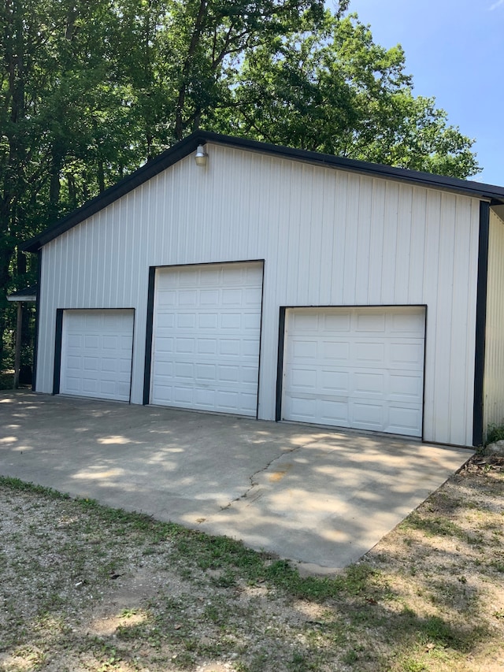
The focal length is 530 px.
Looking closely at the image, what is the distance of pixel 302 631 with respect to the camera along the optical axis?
9.47 ft

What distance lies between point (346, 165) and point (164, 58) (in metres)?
15.9

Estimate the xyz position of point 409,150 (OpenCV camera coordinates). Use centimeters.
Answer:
(751, -880, 2519)

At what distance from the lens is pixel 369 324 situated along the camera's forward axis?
881 cm

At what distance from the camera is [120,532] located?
14.2 feet

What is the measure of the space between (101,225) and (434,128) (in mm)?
19571

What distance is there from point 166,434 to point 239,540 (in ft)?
13.8

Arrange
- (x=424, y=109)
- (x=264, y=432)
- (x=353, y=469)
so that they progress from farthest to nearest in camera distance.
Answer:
(x=424, y=109) > (x=264, y=432) > (x=353, y=469)

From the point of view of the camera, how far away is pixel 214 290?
10633mm

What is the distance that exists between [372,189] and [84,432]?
607 centimetres

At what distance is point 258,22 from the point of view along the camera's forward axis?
1950cm

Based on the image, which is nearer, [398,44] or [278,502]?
[278,502]

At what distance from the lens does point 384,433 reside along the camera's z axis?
849cm

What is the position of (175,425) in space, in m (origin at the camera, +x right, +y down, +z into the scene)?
(-1.31, 1.51, 9.00)

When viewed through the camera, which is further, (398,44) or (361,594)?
(398,44)

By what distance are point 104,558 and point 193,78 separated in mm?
19540

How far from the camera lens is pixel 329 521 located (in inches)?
183

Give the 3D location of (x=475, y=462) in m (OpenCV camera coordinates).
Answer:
(2.91, 1.65, 6.90)

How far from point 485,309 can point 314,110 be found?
1538 cm

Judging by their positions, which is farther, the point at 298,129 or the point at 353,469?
the point at 298,129

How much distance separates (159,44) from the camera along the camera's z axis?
2069 cm

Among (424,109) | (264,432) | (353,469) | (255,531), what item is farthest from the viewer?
(424,109)

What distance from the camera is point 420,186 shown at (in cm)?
817
